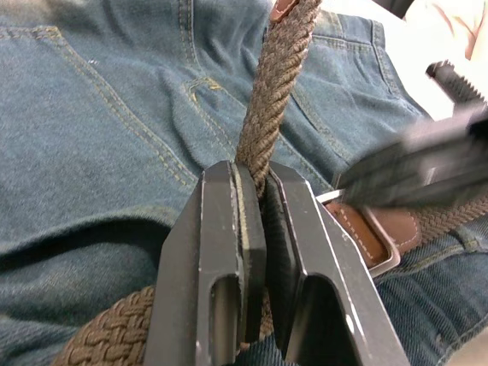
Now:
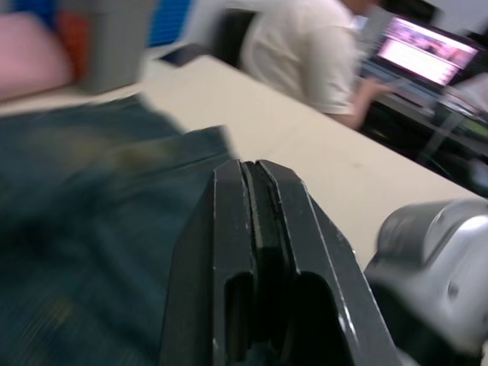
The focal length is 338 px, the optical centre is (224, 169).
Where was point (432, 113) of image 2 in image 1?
out of view
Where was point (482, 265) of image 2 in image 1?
out of view
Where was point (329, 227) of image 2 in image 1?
on the gripper
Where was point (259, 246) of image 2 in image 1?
on the gripper
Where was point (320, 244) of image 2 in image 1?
on the gripper
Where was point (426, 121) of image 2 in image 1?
out of view
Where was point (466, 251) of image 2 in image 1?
out of view
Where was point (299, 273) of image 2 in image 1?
on the gripper
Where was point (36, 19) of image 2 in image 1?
out of view
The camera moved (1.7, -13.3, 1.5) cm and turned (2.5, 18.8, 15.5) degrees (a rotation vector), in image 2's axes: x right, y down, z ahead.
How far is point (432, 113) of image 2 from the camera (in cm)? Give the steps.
In image 1: out of view, so can't triangulate
Estimated depth ≈ 107.5 cm
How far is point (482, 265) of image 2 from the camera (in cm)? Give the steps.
In image 1: out of view, so can't triangulate
Estimated depth ≈ 15.3 cm
